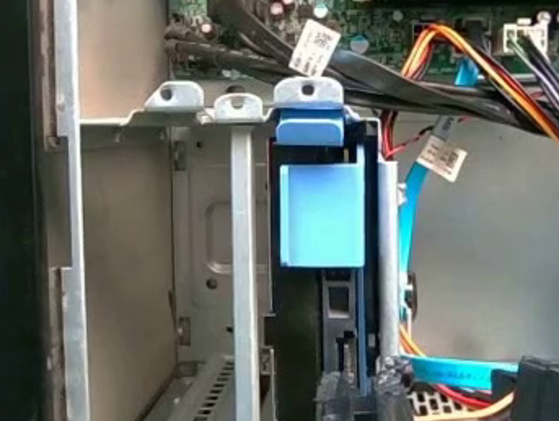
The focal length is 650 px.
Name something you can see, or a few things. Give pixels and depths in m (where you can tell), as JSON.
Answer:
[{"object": "cables", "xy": [515, 100]}, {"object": "grey drive cage", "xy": [198, 239], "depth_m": 0.327}]

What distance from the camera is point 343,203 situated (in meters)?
0.162

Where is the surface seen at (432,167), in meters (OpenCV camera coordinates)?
(0.062, -0.018, 0.257)

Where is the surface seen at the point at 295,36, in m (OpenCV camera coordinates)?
(0.008, -0.081, 0.293)

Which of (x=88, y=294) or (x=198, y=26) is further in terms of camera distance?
(x=198, y=26)

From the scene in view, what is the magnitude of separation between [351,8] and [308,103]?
14.9 cm

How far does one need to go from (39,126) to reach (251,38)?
0.108 metres

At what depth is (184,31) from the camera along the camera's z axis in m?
0.279

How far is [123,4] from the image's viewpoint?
25.1 centimetres

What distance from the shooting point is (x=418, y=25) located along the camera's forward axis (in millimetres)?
282

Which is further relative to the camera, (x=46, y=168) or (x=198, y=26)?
(x=198, y=26)

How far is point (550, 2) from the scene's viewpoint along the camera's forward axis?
10.72 inches

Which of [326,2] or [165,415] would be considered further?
[326,2]

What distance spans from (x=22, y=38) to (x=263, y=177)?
66 millimetres

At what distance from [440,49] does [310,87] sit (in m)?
0.128

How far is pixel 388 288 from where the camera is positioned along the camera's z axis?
173 mm

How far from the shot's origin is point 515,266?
1.035 feet

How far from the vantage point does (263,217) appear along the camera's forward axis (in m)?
0.173
